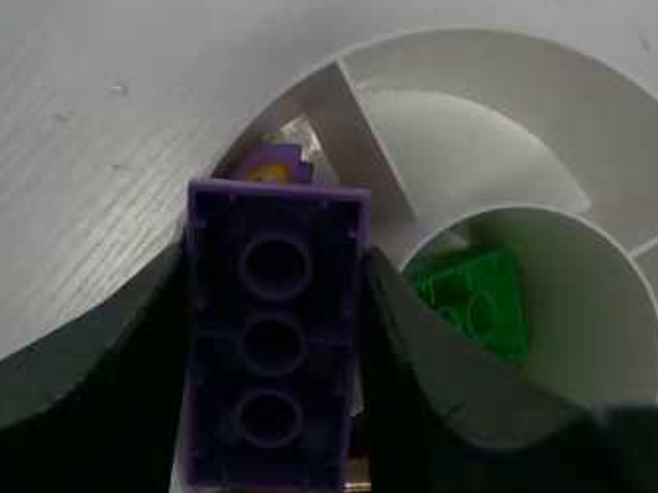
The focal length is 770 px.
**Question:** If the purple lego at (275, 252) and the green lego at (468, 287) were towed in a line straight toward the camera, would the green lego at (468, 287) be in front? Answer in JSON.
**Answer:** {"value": "no"}

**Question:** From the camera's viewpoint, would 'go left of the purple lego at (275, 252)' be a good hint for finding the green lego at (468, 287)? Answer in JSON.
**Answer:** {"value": "no"}

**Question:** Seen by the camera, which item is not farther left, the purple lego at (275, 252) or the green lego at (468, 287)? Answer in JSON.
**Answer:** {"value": "the green lego"}

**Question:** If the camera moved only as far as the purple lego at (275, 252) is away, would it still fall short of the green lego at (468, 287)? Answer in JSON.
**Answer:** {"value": "yes"}

